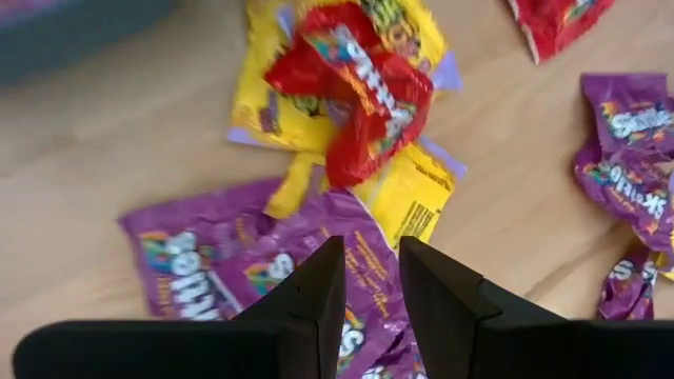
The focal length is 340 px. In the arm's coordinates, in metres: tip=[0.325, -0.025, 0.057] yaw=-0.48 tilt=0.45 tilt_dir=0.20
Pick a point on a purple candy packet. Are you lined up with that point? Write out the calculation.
Purple candy packet: at (633, 104)
Going straight down, the gripper lands at: (324, 228)
Error right in the image ≈ 0.215 m
Error up in the image ≈ 0.069 m
Image right, in the arm's axes = (cos(yaw), sin(yaw)) = (cos(-0.48), sin(-0.48)) = (0.887, -0.462)
Image up, in the arm's axes = (-sin(yaw), cos(yaw)) = (0.462, 0.887)
Move = error right × image right + error up × image up = 0.215 × (0.887, -0.462) + 0.069 × (0.462, 0.887) = (0.223, -0.038) m
Goal = tip + move = (0.325, -0.025) + (0.223, -0.038) = (0.548, -0.063) m
Length of the move = √(0.223² + (-0.038)²) = 0.226 m
Lined up (within 0.02 m)? 0.226 ≥ 0.02, so no
